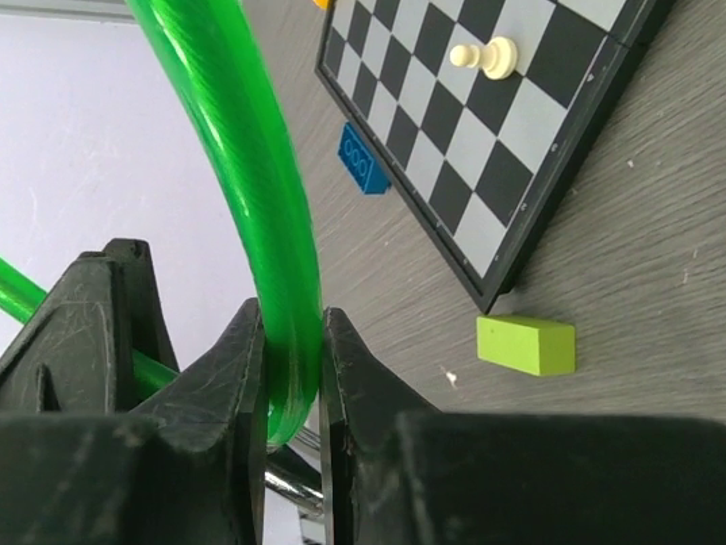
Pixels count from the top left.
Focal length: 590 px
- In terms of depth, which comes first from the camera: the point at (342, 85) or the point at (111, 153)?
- The point at (342, 85).
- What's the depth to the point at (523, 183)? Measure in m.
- ~0.305 m.
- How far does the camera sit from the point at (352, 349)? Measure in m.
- ~0.113 m.
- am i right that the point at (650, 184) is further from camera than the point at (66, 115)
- No.
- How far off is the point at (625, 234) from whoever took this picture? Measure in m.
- ~0.279 m.
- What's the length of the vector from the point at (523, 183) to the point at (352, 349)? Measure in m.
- ~0.218 m.
